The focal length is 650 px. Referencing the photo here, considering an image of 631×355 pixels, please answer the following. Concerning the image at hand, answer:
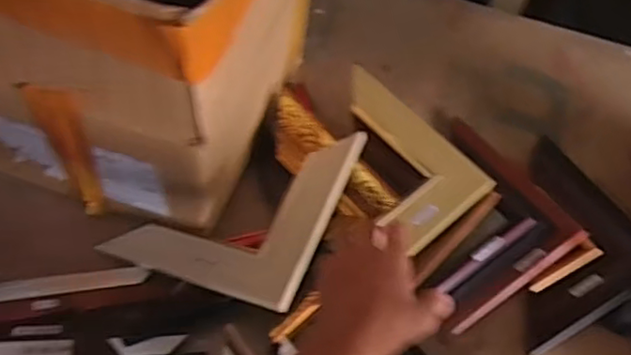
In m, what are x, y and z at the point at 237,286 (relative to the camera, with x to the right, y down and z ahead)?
(-0.071, 0.099, 0.586)

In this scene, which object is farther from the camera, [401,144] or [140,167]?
[401,144]

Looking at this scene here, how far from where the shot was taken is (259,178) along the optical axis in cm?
71.3

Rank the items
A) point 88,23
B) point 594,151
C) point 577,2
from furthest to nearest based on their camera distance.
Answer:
point 577,2 → point 594,151 → point 88,23

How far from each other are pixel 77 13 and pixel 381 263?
279 millimetres

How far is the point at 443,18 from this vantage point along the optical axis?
890mm

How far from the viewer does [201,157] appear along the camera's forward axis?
1.741ft

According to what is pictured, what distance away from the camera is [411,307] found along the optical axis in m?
0.473

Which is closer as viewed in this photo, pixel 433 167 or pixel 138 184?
pixel 138 184

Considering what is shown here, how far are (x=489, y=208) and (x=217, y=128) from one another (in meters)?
0.300

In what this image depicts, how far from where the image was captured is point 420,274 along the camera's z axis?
23.81 inches

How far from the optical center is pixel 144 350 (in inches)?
22.32

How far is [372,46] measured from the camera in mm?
850

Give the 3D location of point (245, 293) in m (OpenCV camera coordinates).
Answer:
(-0.063, 0.104, 0.584)

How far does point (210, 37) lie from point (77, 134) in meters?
0.177

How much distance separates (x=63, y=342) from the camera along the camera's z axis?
57.9cm

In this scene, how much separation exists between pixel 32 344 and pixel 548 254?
1.665 ft

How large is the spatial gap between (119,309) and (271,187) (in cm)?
21.3

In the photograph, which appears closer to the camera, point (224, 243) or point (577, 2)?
point (224, 243)

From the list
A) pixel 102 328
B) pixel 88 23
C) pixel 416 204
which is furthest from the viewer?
pixel 416 204

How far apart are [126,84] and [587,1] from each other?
43.88 inches

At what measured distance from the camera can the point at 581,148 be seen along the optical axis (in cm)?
78.6

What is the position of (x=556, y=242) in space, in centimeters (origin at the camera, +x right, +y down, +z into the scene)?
(25.3, 6.9, 68.1)
